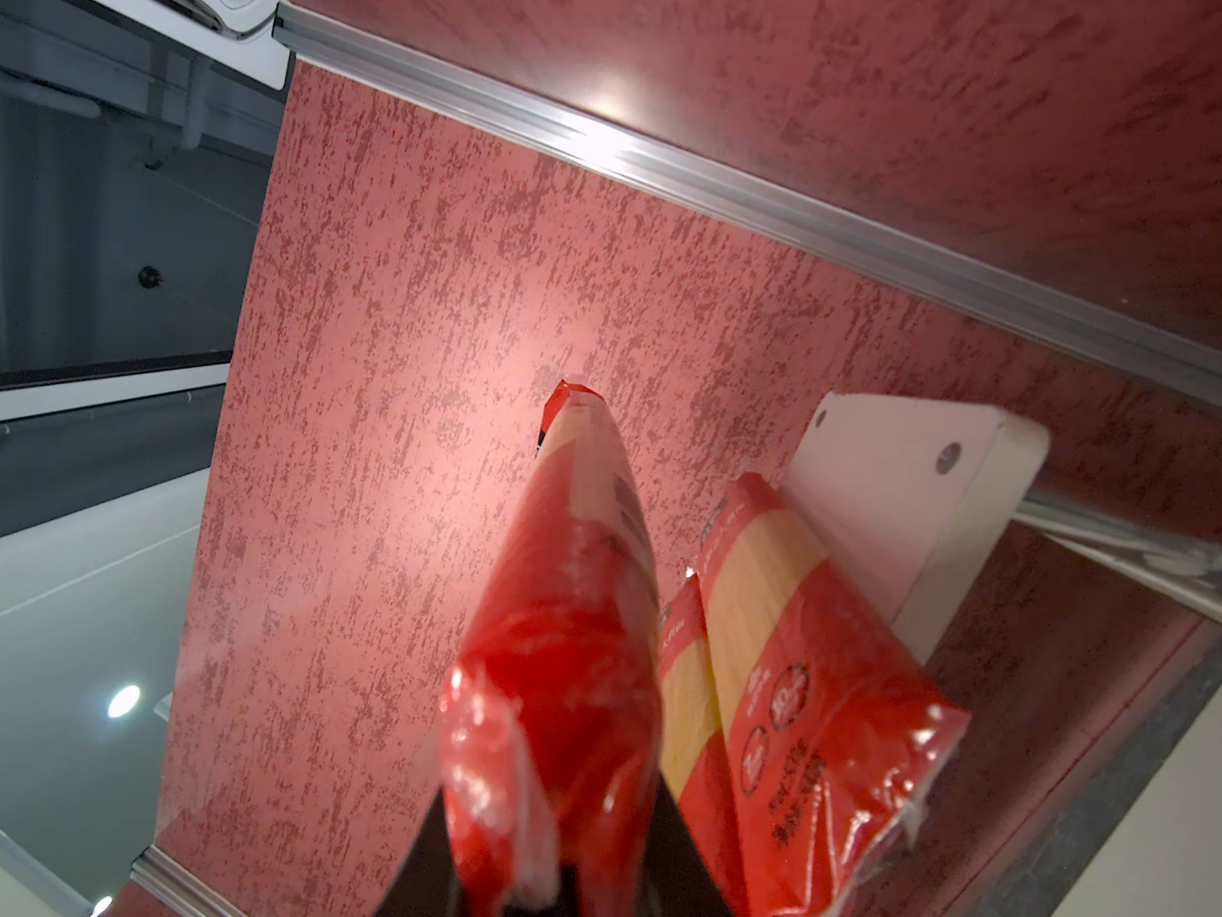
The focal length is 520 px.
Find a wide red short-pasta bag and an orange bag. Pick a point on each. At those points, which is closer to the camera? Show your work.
Wide red short-pasta bag: at (549, 705), depth ≈ 6.1 cm
Orange bag: at (693, 753), depth ≈ 24.1 cm
Comparison: 6.1 < 24.1
Answer: wide red short-pasta bag
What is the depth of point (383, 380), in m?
0.577
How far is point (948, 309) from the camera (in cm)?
43.4
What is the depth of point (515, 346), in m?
0.536
